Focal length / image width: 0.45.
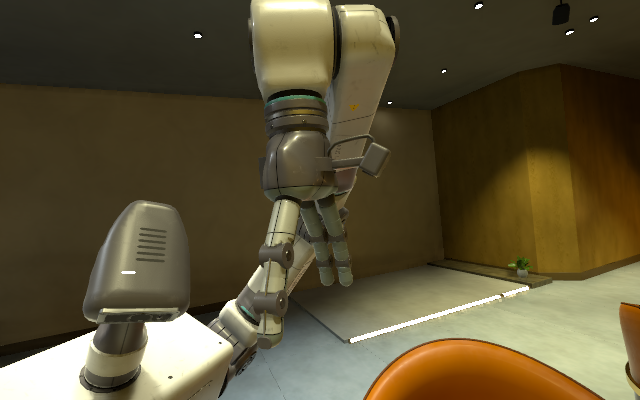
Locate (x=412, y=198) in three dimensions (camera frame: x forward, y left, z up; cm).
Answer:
(519.8, -161.3, 2.6)

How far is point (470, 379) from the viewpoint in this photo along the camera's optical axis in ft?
2.633

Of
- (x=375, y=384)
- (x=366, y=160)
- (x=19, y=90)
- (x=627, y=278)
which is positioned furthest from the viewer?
(x=627, y=278)

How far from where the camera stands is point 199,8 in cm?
224.9

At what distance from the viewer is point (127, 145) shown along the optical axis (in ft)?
11.610

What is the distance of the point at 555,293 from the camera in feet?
11.215

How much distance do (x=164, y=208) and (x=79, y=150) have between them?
12.903 feet

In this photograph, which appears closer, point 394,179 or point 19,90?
point 19,90

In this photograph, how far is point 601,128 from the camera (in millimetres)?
4189

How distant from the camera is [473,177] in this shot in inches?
186.90

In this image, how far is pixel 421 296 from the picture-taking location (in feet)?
11.845

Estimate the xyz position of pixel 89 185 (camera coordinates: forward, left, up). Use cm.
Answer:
(337.2, 260.8, 16.4)

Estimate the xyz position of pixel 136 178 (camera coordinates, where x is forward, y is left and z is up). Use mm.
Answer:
(3559, 2191, 257)

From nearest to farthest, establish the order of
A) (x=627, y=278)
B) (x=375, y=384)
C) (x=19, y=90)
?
(x=375, y=384), (x=19, y=90), (x=627, y=278)

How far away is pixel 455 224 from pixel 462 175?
0.853m

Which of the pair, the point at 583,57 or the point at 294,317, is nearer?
the point at 294,317

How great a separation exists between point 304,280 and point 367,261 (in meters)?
1.095

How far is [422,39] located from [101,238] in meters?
4.080

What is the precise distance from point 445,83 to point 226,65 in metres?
2.963

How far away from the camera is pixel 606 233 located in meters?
4.099

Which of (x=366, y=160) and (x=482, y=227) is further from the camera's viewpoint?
(x=482, y=227)

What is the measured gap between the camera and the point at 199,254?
12.442 ft

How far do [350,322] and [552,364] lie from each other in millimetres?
1615
